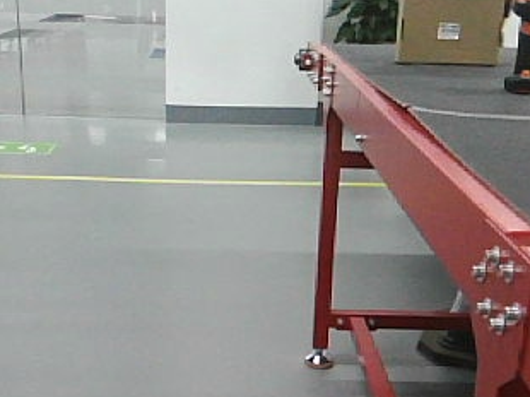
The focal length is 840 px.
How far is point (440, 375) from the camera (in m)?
2.160
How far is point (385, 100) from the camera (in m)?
1.462
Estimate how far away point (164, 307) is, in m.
2.543
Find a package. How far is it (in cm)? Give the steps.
Location: (443, 29)
Edge pixels: (399, 28), (500, 31)
Apparent size = √((500 − 399)² + (31 − 28)²) = 101 px
True size ≈ 22.4 cm
Depth = focal length × true size / apparent size = 840 × 22.4 / 101 = 186.3 cm
